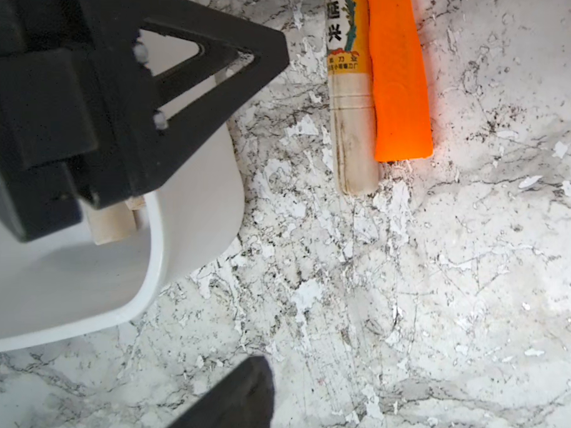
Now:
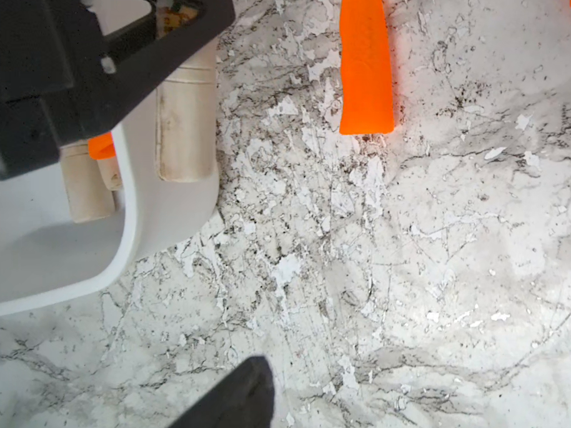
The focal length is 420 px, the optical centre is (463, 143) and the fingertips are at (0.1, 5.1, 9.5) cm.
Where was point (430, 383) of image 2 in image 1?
[458, 417]
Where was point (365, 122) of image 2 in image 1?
[400, 148]
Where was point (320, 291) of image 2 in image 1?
[342, 318]
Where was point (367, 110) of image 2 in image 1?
[402, 135]
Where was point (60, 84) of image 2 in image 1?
[84, 147]
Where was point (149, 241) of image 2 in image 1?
[175, 269]
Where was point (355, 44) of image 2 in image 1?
[387, 63]
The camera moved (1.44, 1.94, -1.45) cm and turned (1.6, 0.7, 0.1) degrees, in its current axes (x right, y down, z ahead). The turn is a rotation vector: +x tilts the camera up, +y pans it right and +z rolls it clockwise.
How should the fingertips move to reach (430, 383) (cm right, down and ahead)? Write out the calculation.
Same point in image 1: (458, 417)
Lens distortion: small
With the camera's turn undone = (458, 417) rotated by (-1.6, -0.7, -0.1) degrees = (453, 434)
Parallax in y = 434 - 383 = 51 px
Pixels from centre = 434 - 143 = 291 px
Depth = (focal length * move down - pixels from centre * move ahead) / parallax = (420 * 1.94 - 291 * (-1.45)) / 51 = (814.8 - (-421.95)) / 51 = 1236.75 / 51 = 24.2 cm
Right of the camera ~ -1.9 cm
Down from the camera ~ 12.8 cm
From the fingertips = (right, down, depth) - fingertips = (-1.9, 12.8, 24.2) - (0.1, 5.1, 9.5) = (-2.0, 7.7, 14.7) cm
Between the fingers? no
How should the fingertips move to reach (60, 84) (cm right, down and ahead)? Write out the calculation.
Same point in image 1: (84, 147)
Lens distortion: small
With the camera's turn undone = (84, 147) rotated by (-1.6, -0.7, -0.1) degrees = (74, 160)
Parallax in y = 160 - 84 = 76 px
Pixels from centre = 160 - 143 = 17 px
Depth = (focal length * move down - pixels from centre * move ahead) / parallax = (420 * 1.94 - 17 * (-1.45)) / 76 = (814.8 - (-24.65)) / 76 = 839.45 / 76 = 11.0 cm
Right of the camera = (x - centre x) * depth / focal length = (60 - 463) * 11.0 / 420 = -10.6 cm
Down from the camera = (y - centre y) * depth / focal length = (84 - 143) * 11.0 / 420 = -1.5 cm
From the fingertips = (right, down, depth) - fingertips = (-10.6, -1.5, 11.0) - (0.1, 5.1, 9.5) = (-10.7, -6.6, 1.5) cm
Between the fingers? no
